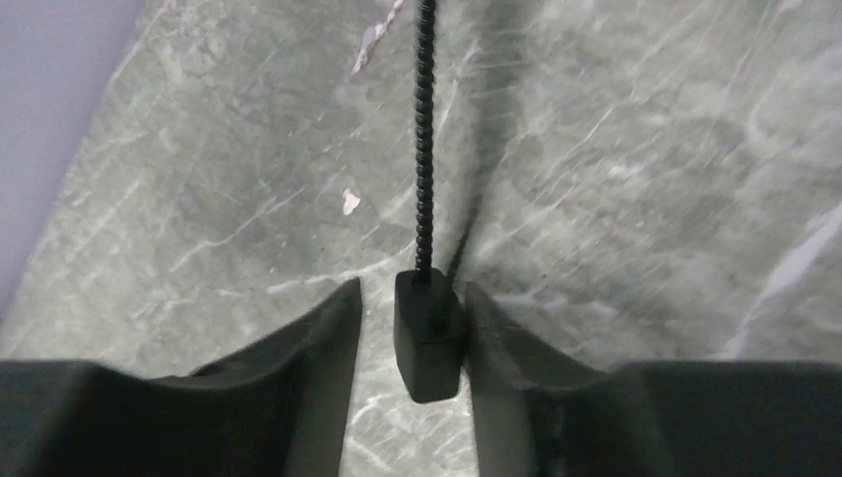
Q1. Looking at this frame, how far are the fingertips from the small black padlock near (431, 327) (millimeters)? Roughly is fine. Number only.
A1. 24

